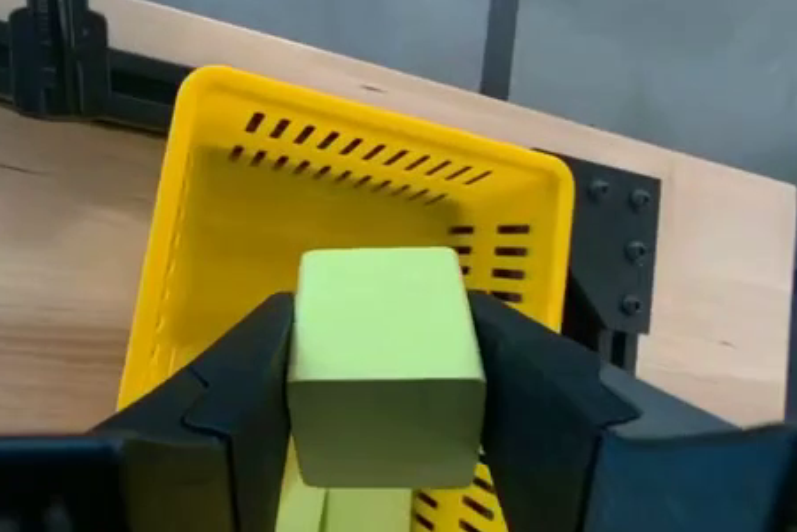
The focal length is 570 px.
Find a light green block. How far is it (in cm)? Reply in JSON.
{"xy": [385, 387], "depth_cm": 8.5}
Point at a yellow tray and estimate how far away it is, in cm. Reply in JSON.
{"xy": [303, 171], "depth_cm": 19.1}
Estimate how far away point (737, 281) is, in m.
0.27
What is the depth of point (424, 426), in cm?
8.9
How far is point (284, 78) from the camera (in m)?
0.20
